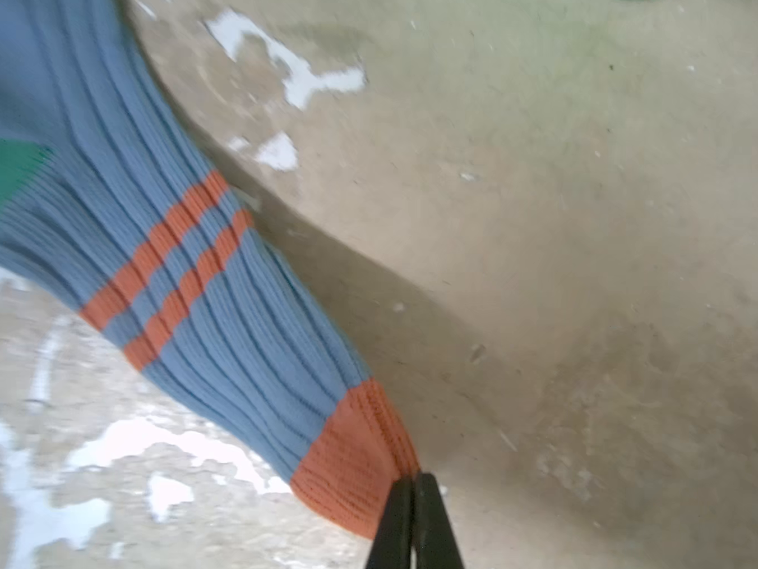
Q: Please tell me the depth of the sock located at (61, 181) as seen from the camera. Round it.
A: 13 centimetres.
Q: Should you shift left or right to be lined up with the sock located at (61, 181)?
A: Left.
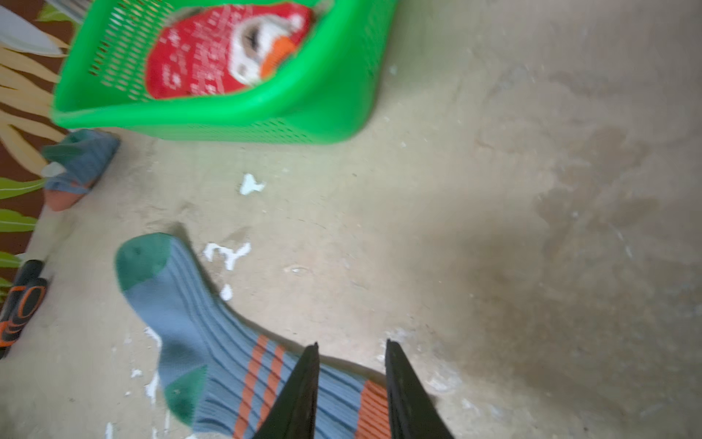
Q: Please tell me the depth of the sock located at (225, 369) as seen from the camera. Round it.
A: 20 centimetres.
Q: Should you shift left or right to be lined up with the sock located at (225, 369)?
A: Left.
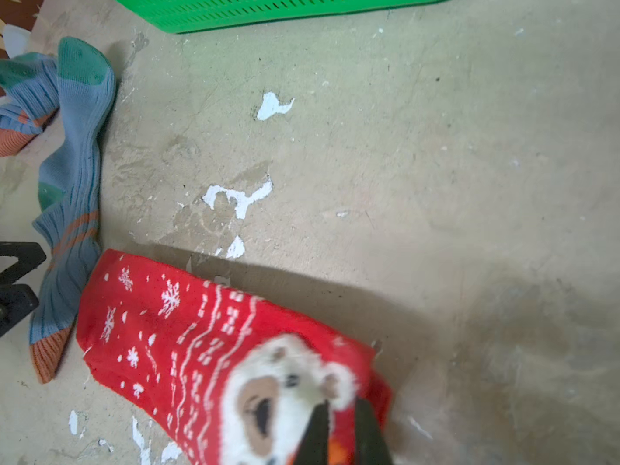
Q: Please tell me the depth of the green basket located at (179, 12) as seen from the camera. Round it.
A: 24 centimetres.
Q: Should you shift left or right to be lined up with the green basket located at (179, 12)?
A: Left.
